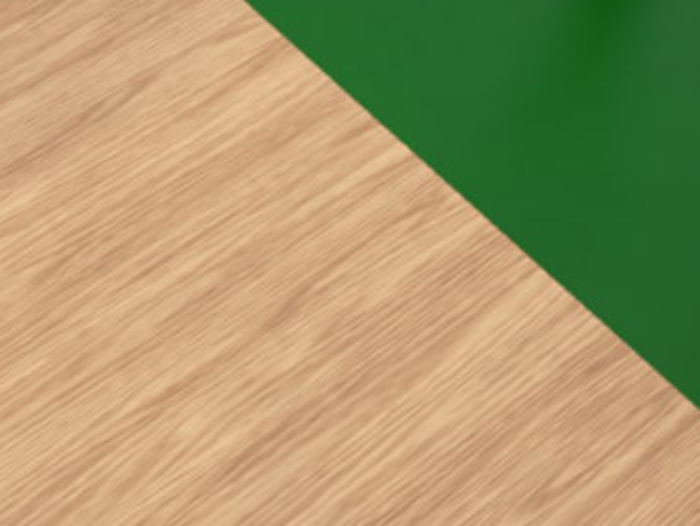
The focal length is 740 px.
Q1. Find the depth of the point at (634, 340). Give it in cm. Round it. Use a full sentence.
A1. Seen from the camera, the point at (634, 340) lies at a depth of 119 centimetres.

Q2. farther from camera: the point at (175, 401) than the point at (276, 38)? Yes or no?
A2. no

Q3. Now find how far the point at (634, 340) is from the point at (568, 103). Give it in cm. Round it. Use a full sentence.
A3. The 3D distance between the point at (568, 103) and the point at (634, 340) comes to 48 centimetres.

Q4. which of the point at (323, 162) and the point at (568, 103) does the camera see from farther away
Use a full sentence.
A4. Of the point at (323, 162) and the point at (568, 103), the more remote from the camera is the point at (568, 103).

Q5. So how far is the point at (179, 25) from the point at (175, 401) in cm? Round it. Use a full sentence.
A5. Measured in 3D, the distance from the point at (179, 25) to the point at (175, 401) is 26 centimetres.

